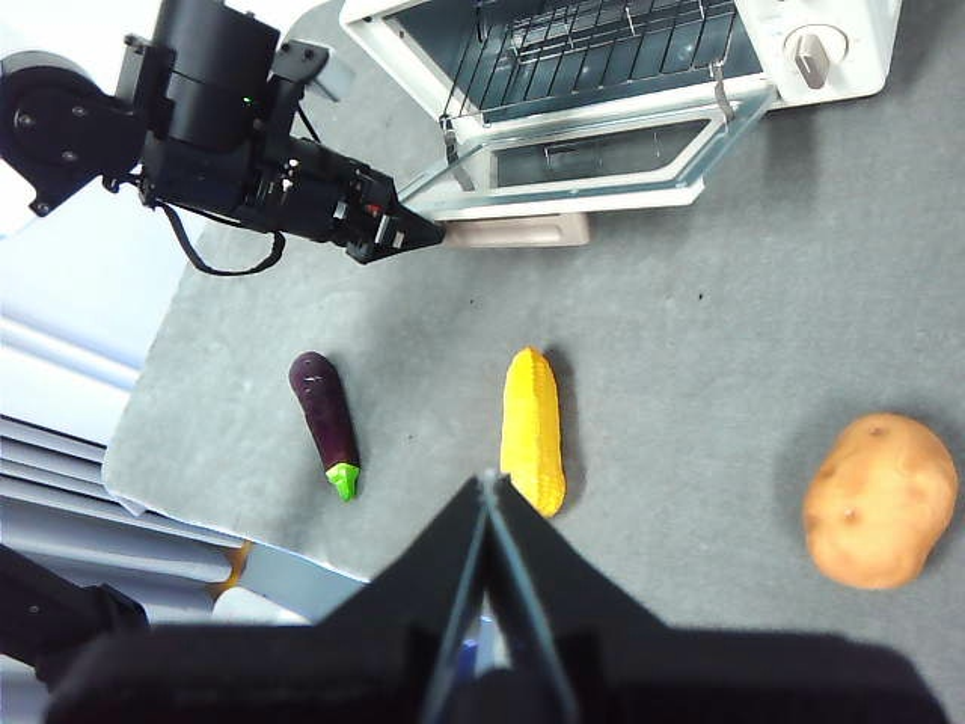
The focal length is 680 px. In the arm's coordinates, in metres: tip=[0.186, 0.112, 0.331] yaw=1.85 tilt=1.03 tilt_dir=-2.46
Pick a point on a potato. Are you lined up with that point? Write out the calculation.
Potato: at (879, 501)
Going straight down, the gripper lands at: (813, 669)
Gap right in the picture ≈ 0.057 m
Gap up in the picture ≈ 0.067 m
Picture right, in the arm's axes = (cos(yaw), sin(yaw)) = (cos(1.85), sin(1.85)) = (-0.276, 0.961)
Picture up, in the arm's axes = (-sin(yaw), cos(yaw)) = (-0.961, -0.276)
Move = gap right × picture right + gap up × picture up = 0.057 × (-0.276, 0.961) + 0.067 × (-0.961, -0.276) = (-0.080, 0.036) m
Goal = tip + move = (0.186, 0.112) + (-0.080, 0.036) = (0.106, 0.148) m
Length of the move = √((-0.080)² + 0.036²) = 0.088 m
Lined up (within 0.02 m)? 0.088 ≥ 0.02, so no
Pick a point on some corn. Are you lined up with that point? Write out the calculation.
Corn: at (531, 460)
Going straight down, the gripper lands at: (813, 669)
Gap right in the picture ≈ -0.148 m
Gap up in the picture ≈ 0.137 m
Picture right, in the arm's axes = (cos(yaw), sin(yaw)) = (cos(1.85), sin(1.85)) = (-0.276, 0.961)
Picture up, in the arm's axes = (-sin(yaw), cos(yaw)) = (-0.961, -0.276)
Move = gap right × picture right + gap up × picture up = -0.148 × (-0.276, 0.961) + 0.137 × (-0.961, -0.276) = (-0.091, -0.180) m
Goal = tip + move = (0.186, 0.112) + (-0.091, -0.180) = (0.095, -0.068) m
Length of the move = √((-0.091)² + (-0.180)²) = 0.202 m
Lined up (within 0.02 m)? 0.202 ≥ 0.02, so no
